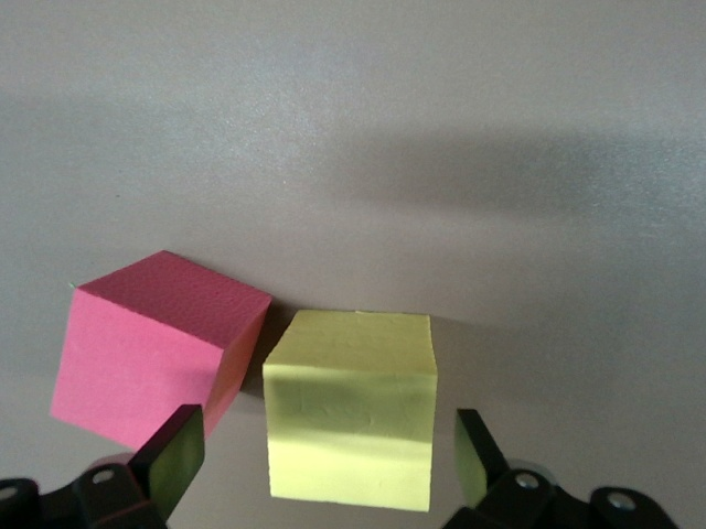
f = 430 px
The width of the yellow block seen at column 351, row 409 is 6.2 cm.
The z-distance from the camera to the crimson cube seen at column 154, row 343 is 15.8 cm.
The camera is separated from the yellow block seen at column 351, row 409 by 15.7 cm.
